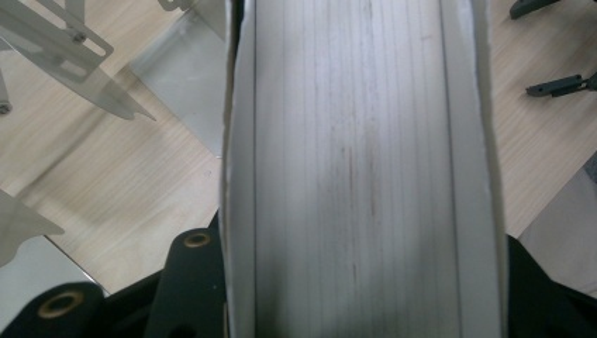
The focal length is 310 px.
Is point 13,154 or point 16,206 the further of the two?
point 13,154

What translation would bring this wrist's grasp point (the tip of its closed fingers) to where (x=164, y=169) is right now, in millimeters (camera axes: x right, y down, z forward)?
(-139, -7, 179)

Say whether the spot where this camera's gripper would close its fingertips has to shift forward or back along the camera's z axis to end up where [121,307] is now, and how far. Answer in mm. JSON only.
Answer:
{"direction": "back", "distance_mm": 47}

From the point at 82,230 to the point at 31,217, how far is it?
0.041 meters

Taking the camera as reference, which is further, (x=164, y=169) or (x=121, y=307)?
(x=164, y=169)

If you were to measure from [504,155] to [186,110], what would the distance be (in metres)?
0.318

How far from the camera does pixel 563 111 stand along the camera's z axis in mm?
308

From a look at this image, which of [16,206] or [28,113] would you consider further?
[28,113]

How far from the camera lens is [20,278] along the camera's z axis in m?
0.279

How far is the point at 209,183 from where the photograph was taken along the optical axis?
29.2cm

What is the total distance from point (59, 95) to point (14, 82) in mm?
45

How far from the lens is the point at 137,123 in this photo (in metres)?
0.296

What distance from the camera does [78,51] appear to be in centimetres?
24.8

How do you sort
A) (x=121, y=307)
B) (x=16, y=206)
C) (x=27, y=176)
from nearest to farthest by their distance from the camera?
(x=121, y=307) < (x=16, y=206) < (x=27, y=176)

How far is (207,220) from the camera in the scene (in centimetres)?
28.9

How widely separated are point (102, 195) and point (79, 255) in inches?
2.33

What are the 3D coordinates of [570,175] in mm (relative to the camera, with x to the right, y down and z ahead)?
(272, 6, 303)

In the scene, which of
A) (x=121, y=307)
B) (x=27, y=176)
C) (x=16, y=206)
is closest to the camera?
(x=121, y=307)

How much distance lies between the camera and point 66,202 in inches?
11.32

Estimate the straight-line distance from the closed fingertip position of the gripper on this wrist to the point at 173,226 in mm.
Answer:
220

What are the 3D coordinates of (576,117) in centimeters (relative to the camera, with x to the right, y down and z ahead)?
(28.2, -5.3, 30.8)

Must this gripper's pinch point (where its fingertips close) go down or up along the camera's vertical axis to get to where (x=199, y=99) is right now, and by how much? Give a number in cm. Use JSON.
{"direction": "up", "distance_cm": 7.6}

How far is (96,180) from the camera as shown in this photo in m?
0.290

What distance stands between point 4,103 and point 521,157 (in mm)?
455

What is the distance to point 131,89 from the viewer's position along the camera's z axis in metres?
0.298

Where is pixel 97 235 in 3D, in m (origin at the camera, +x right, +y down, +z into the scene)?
(-0.189, 0.063, 0.285)

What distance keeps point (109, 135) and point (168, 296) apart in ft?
0.944
